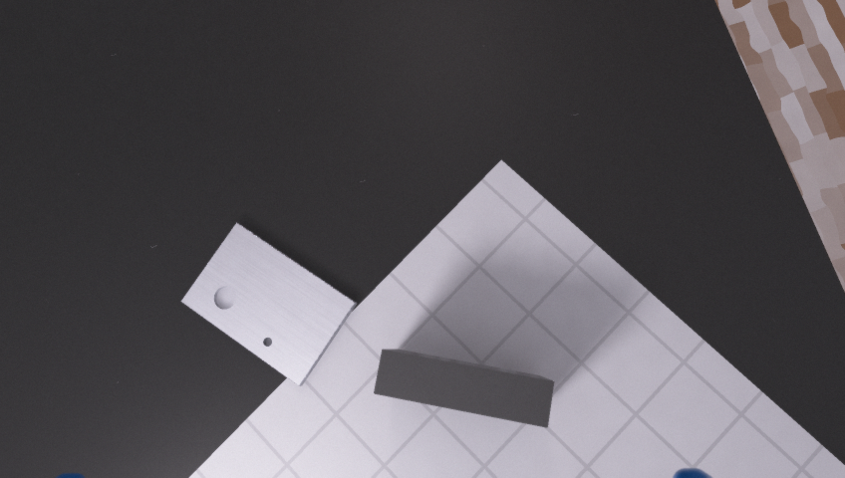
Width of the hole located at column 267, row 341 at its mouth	0.7 centimeters
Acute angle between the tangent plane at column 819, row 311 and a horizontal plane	0°
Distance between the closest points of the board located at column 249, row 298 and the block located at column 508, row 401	4.6 centimeters
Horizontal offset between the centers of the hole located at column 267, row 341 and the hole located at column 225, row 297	5.0 centimeters
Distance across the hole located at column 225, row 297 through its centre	1.8 centimeters
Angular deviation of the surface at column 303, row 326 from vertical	90°
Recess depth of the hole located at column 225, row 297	0.5 centimeters
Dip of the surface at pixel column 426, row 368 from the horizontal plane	0°
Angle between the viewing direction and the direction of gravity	11°
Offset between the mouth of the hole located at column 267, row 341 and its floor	0.6 centimeters
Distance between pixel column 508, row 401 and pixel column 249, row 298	22.0 centimeters
